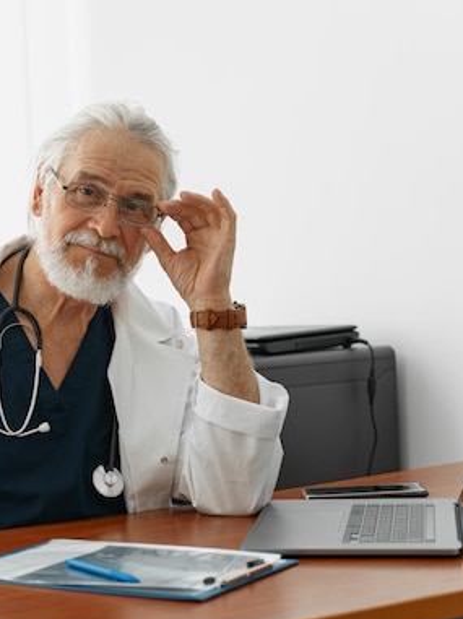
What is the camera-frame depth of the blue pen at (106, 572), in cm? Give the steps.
Opposite edges: (64, 561), (138, 581)
Real size parallel to the image plane: about 8.3 cm
Apparent size = sqrt((138 - 64)^2 + (581 - 561)^2) = 77 px
Focal length: about 1230 px
Distance = focal length * real size / apparent size = 1230 * 8.3 / 77 = 132.6 cm
